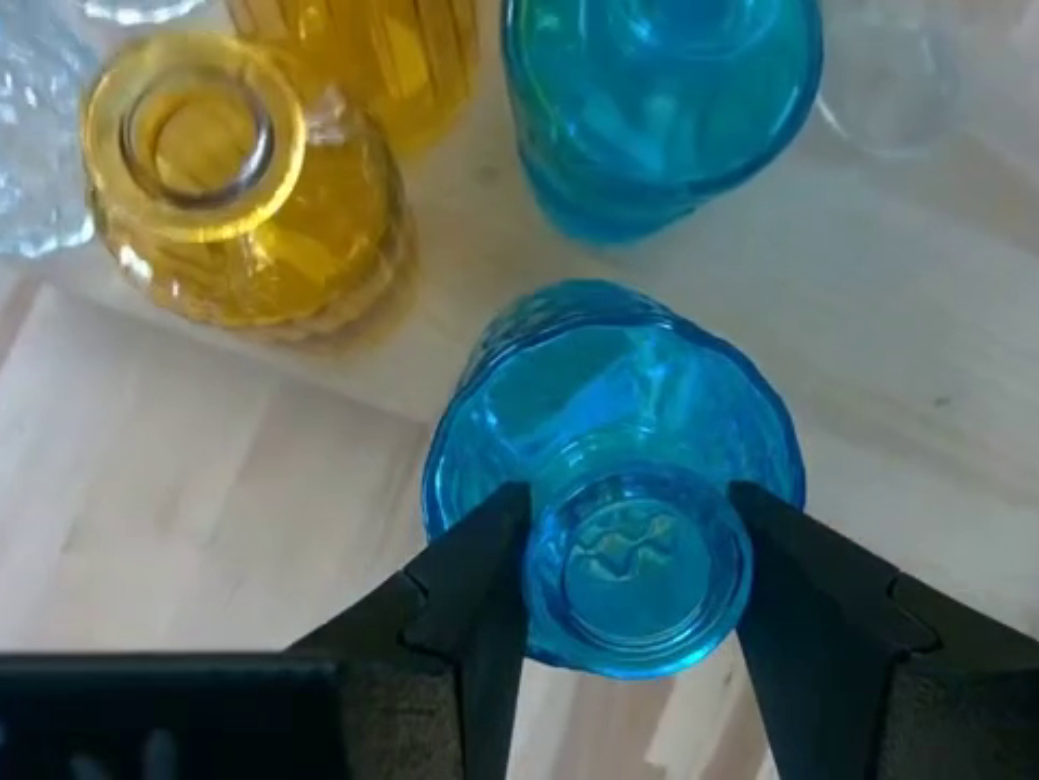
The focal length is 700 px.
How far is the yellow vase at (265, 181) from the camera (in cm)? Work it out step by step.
Real size ≈ 5.4 cm
Opposite edges: (93, 206), (393, 164)
Size in pixels = √((393 - 93)² + (206 - 164)²) = 303 px
Distance = focal length × real size / size in pixels = 700 × 5.4 / 303 = 12.5 cm
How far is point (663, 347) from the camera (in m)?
0.113
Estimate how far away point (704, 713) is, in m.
0.266
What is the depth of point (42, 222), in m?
0.199
